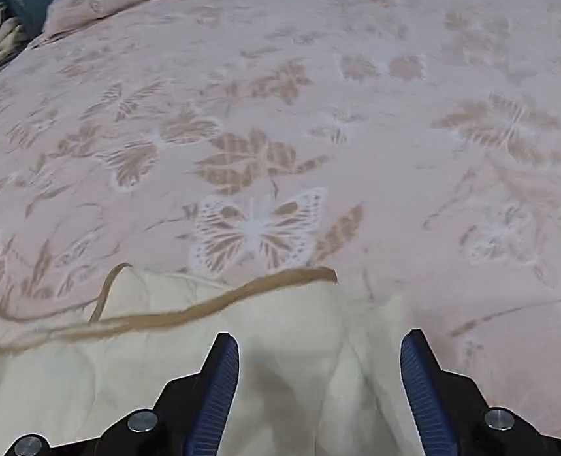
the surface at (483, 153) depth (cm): 34
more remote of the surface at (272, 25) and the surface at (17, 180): surface at (272, 25)
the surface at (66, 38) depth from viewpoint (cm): 110
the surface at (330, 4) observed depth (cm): 75
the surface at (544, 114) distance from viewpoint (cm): 37
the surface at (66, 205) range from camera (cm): 41
